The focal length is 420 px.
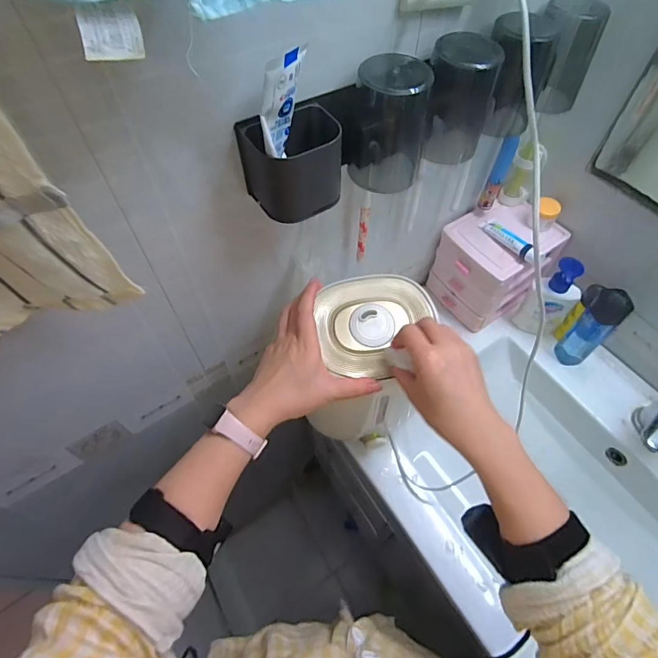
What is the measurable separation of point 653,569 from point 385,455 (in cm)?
41.6

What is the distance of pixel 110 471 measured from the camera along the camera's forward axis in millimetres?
654

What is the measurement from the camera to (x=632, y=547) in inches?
25.63

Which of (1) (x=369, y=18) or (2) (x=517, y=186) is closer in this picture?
(1) (x=369, y=18)

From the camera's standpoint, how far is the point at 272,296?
1.773 feet

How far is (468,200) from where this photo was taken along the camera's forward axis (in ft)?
2.16

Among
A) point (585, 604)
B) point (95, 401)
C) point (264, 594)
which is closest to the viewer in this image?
point (585, 604)

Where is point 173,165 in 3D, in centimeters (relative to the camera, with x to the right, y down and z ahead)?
(-12.3, -13.2, 32.3)

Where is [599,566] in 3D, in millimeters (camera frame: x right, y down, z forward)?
(196, 167, 317)

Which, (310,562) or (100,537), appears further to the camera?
(310,562)

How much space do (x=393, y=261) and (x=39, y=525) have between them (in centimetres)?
61.2

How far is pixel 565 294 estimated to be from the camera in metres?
0.64

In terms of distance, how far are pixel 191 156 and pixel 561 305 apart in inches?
23.45

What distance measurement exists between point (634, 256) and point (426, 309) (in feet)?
1.21

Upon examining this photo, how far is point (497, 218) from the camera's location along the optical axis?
0.67 meters

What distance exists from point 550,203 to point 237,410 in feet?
1.82

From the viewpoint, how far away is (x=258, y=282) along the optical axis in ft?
1.64

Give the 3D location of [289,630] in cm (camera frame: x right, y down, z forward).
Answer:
(-4.2, 32.7, 51.4)

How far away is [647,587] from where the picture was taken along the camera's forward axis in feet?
2.06

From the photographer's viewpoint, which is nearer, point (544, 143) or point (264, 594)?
point (544, 143)

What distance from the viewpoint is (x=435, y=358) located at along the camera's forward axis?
1.212 feet

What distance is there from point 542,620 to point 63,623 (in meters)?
0.33

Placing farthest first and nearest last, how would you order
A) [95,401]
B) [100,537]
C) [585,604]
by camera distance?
[95,401]
[100,537]
[585,604]
